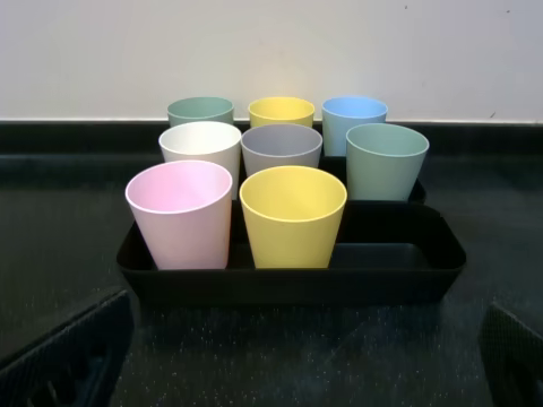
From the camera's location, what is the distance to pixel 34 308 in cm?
29.2

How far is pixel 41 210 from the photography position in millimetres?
405

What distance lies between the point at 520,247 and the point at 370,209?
0.153 m

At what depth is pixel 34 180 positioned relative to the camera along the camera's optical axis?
18.03 inches

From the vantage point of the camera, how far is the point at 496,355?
8.7cm

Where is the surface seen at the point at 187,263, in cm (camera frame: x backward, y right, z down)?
(-26.9, -6.1, 4.4)

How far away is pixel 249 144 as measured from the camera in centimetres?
35.7

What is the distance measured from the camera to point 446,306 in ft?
0.927

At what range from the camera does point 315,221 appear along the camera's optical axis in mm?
236

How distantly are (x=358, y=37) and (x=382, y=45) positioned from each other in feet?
0.104

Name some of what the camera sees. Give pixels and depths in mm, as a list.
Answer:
- tray (295, 291): 274 mm

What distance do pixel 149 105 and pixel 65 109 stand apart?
0.109 m

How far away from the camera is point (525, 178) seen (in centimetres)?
45.0

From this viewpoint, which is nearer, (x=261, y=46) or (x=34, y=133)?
(x=261, y=46)

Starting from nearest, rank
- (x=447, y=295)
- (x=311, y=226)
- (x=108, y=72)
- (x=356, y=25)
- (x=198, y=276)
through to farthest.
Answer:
(x=311, y=226)
(x=198, y=276)
(x=447, y=295)
(x=356, y=25)
(x=108, y=72)

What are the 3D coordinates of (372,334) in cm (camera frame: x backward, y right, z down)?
(-26.5, 7.4, 9.6)

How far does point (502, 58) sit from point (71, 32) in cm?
51.1

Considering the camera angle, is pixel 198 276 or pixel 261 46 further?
pixel 261 46
